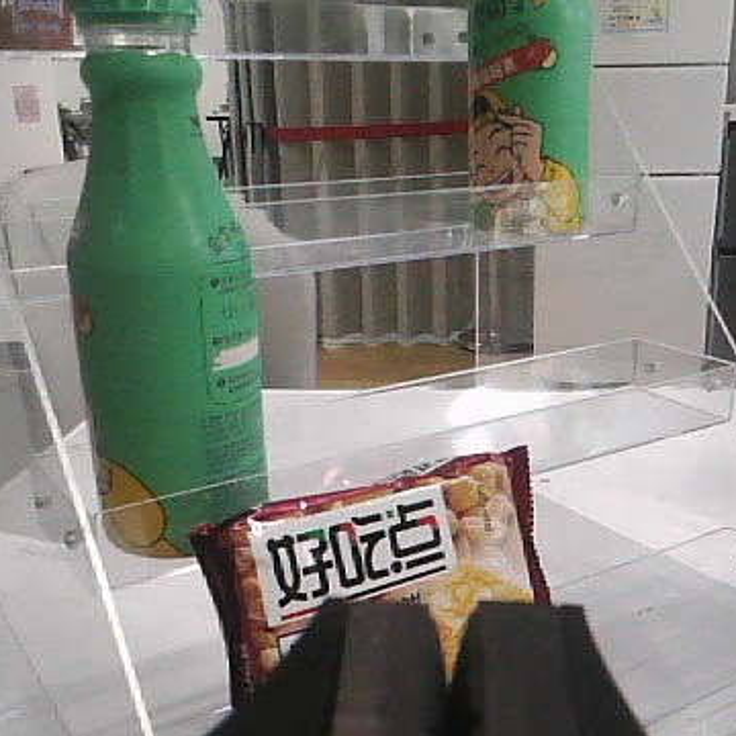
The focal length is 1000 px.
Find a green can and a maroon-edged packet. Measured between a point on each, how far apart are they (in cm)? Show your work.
Green can: at (530, 46), depth ≈ 50.1 cm
Maroon-edged packet: at (436, 536), depth ≈ 38.6 cm
Difference in the image plane ≈ 23.8 cm
Depth difference = 50.1 - 38.6 = 11.5 cm
Total distance = √(difference in the image plane² + depth difference²) = √(23.8² + 11.5²) = 26.4 cm
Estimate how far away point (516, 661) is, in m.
0.10
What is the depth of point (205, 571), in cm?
34.9
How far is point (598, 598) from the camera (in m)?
0.56
